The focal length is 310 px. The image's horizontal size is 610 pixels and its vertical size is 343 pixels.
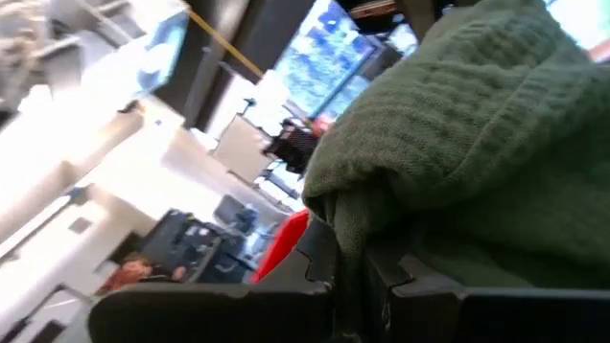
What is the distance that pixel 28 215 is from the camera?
3088 mm

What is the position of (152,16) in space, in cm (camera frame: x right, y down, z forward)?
(-134.2, -136.8, 274.1)

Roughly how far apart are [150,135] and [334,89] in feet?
7.775

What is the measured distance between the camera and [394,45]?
2.250 metres

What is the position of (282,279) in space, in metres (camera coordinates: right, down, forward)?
(-0.004, 0.021, 0.061)

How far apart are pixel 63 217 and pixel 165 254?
1.279 m

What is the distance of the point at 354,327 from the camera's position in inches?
3.19

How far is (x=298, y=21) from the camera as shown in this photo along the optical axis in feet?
10.882

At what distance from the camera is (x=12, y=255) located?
3.176m

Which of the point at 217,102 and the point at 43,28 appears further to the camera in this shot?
the point at 217,102

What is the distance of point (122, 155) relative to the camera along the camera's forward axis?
12.424 feet

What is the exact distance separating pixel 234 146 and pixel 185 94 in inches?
34.21

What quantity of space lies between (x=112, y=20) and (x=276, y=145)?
163.8 centimetres

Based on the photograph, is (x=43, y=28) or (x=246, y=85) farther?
(x=246, y=85)

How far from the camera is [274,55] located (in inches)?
139.58

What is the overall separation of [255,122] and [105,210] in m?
2.062

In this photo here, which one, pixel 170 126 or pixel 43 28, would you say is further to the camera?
pixel 170 126

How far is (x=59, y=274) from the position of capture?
3260 millimetres

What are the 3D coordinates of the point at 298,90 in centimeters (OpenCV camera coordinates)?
(-7.4, -95.6, 367.7)

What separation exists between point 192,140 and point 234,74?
3.570ft

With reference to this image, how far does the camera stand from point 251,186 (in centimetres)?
407.4
